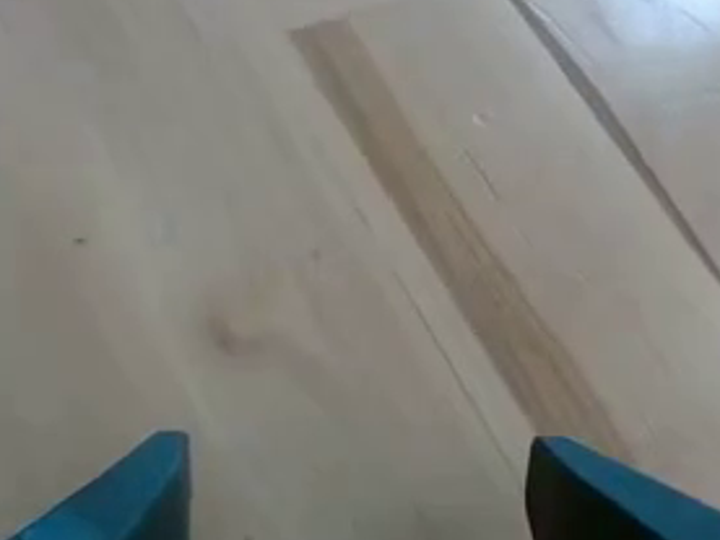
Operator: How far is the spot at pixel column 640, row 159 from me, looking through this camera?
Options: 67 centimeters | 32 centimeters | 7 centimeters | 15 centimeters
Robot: 15 centimeters
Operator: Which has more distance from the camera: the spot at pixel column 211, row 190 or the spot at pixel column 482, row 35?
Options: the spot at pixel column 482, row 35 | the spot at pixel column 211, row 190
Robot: the spot at pixel column 482, row 35
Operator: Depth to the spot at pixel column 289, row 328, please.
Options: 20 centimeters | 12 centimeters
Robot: 12 centimeters
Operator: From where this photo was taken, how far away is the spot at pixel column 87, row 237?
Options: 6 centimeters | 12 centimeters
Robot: 12 centimeters
